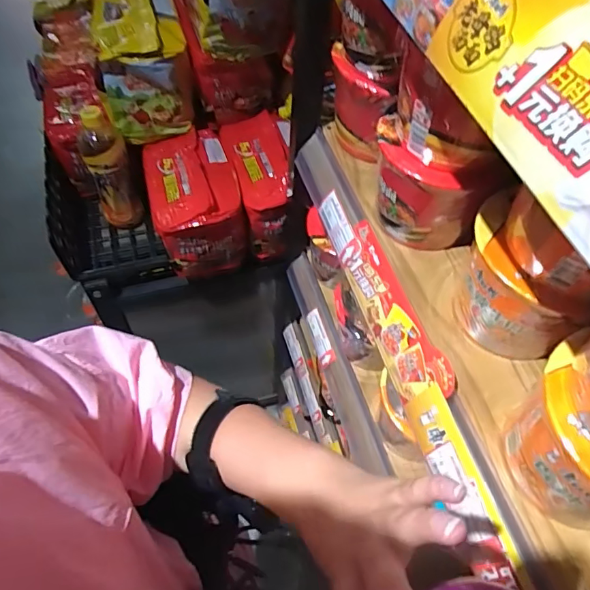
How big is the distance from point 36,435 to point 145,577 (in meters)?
0.113

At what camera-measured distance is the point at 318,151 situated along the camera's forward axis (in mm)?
630

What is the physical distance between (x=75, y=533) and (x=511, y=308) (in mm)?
338

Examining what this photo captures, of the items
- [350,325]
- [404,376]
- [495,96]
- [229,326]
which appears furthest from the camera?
[229,326]

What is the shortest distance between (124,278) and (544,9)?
0.727 meters

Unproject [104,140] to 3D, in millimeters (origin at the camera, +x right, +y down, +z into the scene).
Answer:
(-291, -237, 746)

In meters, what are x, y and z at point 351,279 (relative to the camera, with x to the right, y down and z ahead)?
(0.062, -0.017, 0.537)

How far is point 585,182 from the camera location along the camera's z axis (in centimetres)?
21.1

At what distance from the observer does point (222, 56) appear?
71.3 centimetres

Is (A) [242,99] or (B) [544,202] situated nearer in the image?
(B) [544,202]

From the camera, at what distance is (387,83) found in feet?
1.657

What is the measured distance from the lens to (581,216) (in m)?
0.214

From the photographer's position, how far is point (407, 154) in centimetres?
44.5

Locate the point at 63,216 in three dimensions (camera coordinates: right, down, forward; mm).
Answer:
(-381, -130, 804)

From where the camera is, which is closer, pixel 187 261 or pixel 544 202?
pixel 544 202

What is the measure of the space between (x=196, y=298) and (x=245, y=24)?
45.9 centimetres

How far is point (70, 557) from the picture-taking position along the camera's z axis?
0.804 feet

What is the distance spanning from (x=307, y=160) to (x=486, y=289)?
33.0 centimetres

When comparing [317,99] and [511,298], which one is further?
[317,99]

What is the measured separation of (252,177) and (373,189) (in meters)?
0.306

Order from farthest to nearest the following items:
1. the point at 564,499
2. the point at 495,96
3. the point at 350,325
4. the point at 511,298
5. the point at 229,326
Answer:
the point at 229,326, the point at 350,325, the point at 511,298, the point at 564,499, the point at 495,96

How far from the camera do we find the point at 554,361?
33.7 cm

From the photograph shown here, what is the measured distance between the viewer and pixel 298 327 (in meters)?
0.998
